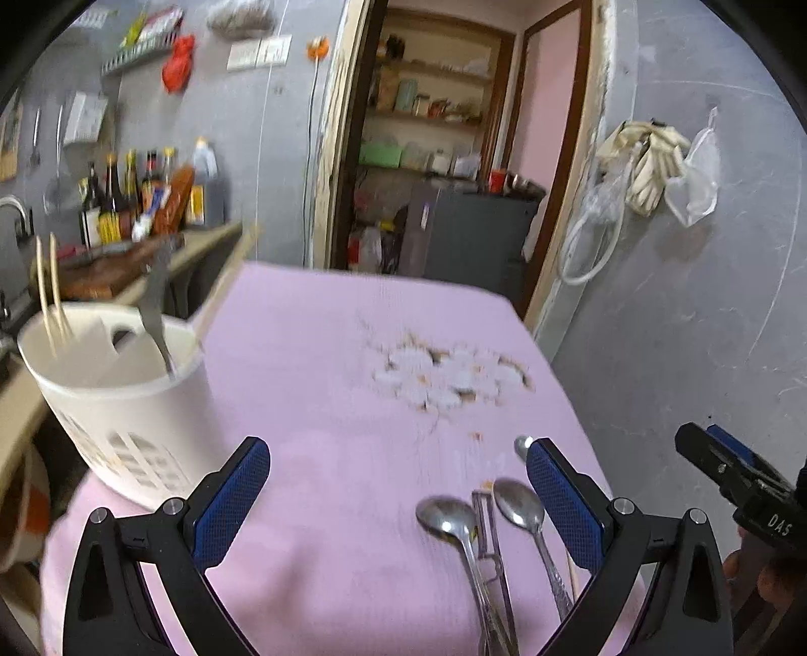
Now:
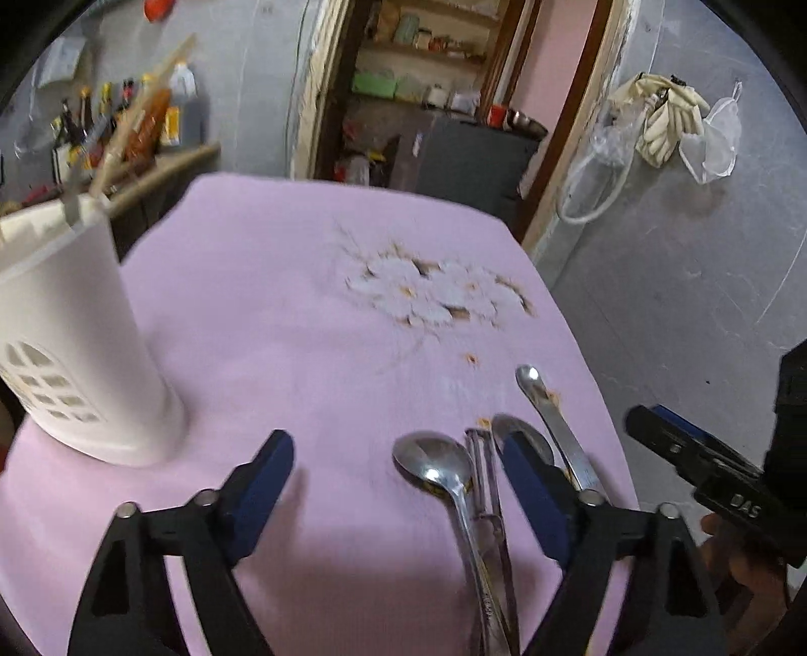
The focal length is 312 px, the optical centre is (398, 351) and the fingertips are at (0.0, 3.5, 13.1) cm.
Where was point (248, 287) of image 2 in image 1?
[290, 382]
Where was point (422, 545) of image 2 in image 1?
[439, 578]
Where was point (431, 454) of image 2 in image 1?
[445, 511]
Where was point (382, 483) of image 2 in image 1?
[409, 535]
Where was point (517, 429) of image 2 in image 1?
[515, 488]
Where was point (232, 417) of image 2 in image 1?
[290, 489]
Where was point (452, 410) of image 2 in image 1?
[462, 478]
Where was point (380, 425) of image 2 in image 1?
[405, 492]
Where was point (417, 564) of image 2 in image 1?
[436, 592]
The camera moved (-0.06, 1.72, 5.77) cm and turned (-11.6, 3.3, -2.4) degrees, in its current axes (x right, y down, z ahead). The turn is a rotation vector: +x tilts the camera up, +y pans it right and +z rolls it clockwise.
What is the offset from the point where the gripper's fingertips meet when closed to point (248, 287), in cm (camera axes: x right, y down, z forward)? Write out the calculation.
Same point in image 1: (290, 382)
Lens distortion: too large to triangulate
Depth ≈ 23.1 cm
Right of the camera ≈ -12.3 cm
Down from the camera ≈ -5.2 cm
Offset = (right, down, depth) - fingertips = (-12.3, -5.2, 23.1) - (0.0, 3.5, 13.1) = (-12.3, -8.7, 10.0) cm
Is that point where the fingertips would close? no
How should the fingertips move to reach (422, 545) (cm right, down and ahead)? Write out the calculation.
Same point in image 1: (439, 578)
Lens distortion: too large to triangulate
Depth ≈ 13.1 cm
Right of the camera ≈ 1.2 cm
Down from the camera ≈ 9.5 cm
Offset = (right, down, depth) - fingertips = (1.2, 9.5, 13.1) - (0.0, 3.5, 13.1) = (1.2, 6.0, 0.0) cm
Is that point where the fingertips would close? no
